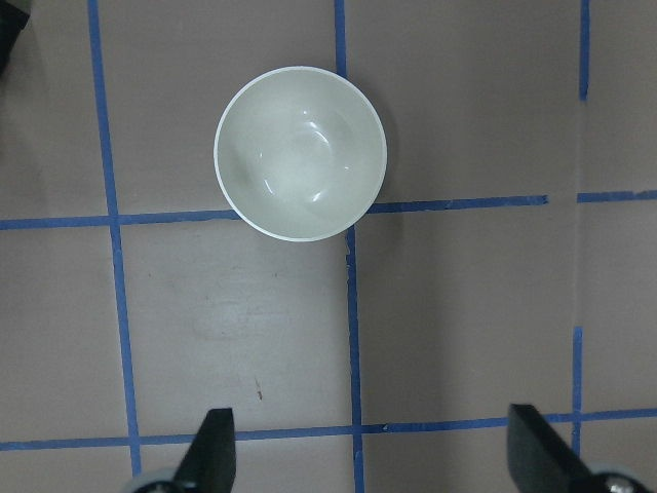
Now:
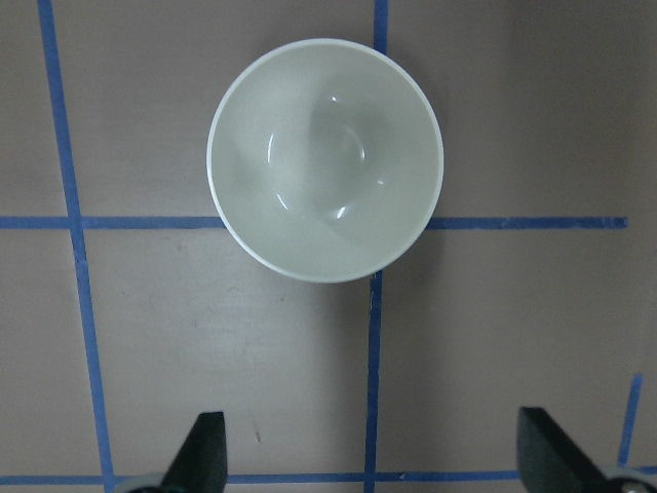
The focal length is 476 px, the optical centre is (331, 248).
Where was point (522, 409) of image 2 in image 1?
on the gripper
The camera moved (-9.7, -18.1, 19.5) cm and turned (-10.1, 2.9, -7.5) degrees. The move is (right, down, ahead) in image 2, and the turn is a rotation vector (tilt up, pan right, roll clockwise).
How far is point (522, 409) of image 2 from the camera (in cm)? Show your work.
In image 1: it moves with the camera, so can't triangulate
Estimated depth ~ 14.3 cm
